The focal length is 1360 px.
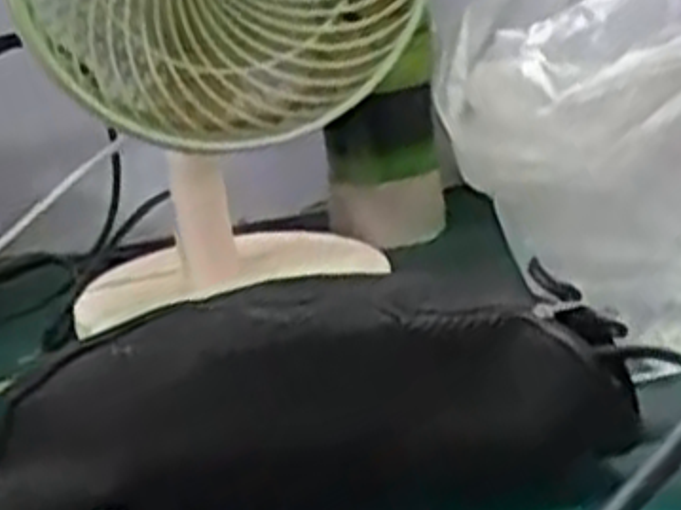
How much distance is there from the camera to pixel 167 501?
549 mm

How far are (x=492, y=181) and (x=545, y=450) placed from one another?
10.05 inches

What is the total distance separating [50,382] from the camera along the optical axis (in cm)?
56.8

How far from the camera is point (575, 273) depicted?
74.2 cm

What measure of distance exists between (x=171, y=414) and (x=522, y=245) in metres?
0.28

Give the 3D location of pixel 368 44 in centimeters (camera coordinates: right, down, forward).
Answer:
(1.5, -11.1, 71.3)

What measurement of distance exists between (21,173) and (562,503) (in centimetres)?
53.5

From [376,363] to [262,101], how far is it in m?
0.23

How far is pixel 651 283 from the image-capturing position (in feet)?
2.43

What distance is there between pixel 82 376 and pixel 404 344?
133 millimetres

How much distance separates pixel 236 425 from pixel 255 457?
0.58 inches

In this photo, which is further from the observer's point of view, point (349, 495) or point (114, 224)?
point (114, 224)

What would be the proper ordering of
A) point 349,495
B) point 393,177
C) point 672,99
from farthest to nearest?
point 393,177, point 672,99, point 349,495

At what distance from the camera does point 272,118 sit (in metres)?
0.75

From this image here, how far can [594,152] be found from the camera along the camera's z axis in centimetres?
72.6

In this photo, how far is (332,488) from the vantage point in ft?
1.80

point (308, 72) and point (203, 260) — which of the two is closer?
point (308, 72)

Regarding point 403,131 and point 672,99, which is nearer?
point 672,99

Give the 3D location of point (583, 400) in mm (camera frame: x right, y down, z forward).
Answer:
(99, 59, 565)

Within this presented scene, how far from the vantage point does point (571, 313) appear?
0.58 m

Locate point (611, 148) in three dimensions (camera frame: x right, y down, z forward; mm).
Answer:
(144, -57, 725)

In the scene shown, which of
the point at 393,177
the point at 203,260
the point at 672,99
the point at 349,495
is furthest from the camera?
the point at 393,177

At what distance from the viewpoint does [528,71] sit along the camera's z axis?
673 millimetres
